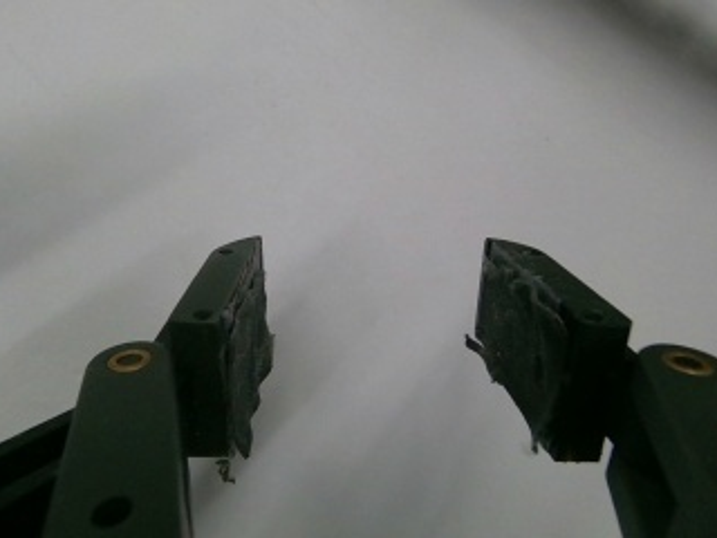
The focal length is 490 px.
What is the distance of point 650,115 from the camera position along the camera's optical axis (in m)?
0.24

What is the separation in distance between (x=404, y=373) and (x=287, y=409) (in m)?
0.04

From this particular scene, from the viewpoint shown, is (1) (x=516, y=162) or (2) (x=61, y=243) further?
(1) (x=516, y=162)

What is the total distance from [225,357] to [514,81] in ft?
0.63

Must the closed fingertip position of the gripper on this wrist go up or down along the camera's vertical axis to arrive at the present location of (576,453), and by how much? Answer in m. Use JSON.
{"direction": "down", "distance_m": 0.028}

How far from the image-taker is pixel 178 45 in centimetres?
16.4

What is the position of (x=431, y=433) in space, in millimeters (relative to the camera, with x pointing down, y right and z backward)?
(45, 20, -134)

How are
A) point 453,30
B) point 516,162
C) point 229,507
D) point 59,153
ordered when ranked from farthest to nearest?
point 453,30 > point 516,162 > point 59,153 > point 229,507

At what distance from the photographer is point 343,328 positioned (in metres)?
0.14

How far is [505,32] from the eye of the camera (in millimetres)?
229

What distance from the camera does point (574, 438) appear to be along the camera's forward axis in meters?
0.08

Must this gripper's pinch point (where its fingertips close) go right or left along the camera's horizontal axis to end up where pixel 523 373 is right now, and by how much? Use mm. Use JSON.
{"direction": "right", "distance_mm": 27}

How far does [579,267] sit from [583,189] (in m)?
0.04

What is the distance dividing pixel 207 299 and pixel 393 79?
0.14 metres

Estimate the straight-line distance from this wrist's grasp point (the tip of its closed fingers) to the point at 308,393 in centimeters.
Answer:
3.8

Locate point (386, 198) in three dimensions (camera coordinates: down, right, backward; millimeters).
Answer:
(-24, 9, -164)

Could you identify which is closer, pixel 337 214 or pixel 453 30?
pixel 337 214

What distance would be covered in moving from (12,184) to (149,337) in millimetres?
57

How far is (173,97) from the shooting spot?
15.4 cm

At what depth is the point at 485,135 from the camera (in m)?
0.19

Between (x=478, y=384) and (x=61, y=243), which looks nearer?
(x=61, y=243)

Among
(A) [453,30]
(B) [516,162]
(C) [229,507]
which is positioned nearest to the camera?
(C) [229,507]

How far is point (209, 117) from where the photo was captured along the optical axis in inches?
6.13

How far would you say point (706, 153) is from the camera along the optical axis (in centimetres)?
23.7

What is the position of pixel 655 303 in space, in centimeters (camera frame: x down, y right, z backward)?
(1.3, 10.7, -18.3)

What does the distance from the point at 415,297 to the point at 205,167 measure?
7.6 centimetres

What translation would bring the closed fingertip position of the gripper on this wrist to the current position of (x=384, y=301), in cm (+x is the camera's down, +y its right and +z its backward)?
(0.8, 0.5, -3.5)
